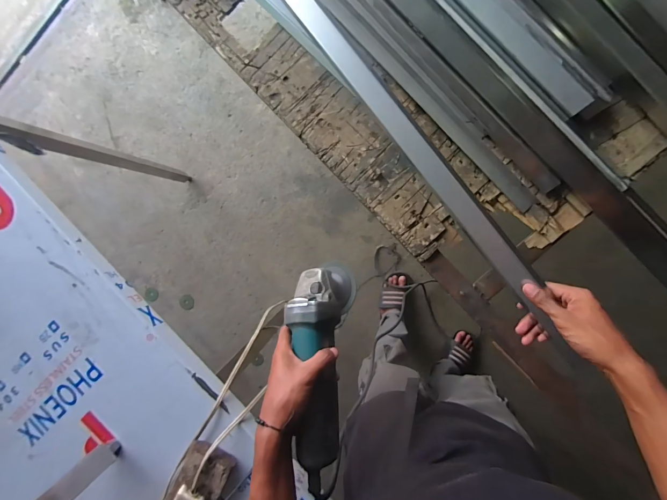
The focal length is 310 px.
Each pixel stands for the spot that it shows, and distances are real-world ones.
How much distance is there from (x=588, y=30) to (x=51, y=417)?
1.085 meters

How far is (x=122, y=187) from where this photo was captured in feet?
4.814

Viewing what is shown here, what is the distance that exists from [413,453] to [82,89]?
5.936 ft

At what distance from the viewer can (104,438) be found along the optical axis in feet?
1.845

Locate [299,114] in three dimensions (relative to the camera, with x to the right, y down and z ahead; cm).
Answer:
(-5.5, -22.5, 51.6)

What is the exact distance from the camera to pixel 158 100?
1348 mm

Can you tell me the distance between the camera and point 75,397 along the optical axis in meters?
0.562

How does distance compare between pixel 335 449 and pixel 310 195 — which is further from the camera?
pixel 310 195

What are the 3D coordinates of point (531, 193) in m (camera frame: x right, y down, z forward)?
(0.308, -0.088, 0.485)

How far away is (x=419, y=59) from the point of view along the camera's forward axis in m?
0.480

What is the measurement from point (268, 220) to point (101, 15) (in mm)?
1140

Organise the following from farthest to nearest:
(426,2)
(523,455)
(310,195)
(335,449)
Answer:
(310,195) > (523,455) > (426,2) > (335,449)

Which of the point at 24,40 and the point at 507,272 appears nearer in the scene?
the point at 507,272

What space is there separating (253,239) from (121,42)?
1013 millimetres

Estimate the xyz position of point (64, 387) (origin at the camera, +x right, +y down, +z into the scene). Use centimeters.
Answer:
(-48.7, 24.9, 56.6)

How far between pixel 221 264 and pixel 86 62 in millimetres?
1050

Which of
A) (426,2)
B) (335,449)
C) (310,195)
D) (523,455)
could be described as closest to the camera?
(335,449)

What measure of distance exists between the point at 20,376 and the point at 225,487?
0.430m

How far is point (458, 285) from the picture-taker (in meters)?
0.519

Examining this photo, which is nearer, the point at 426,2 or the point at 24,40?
the point at 426,2

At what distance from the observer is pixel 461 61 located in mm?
471

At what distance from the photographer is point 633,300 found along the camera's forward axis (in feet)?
3.328

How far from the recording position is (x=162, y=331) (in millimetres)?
542
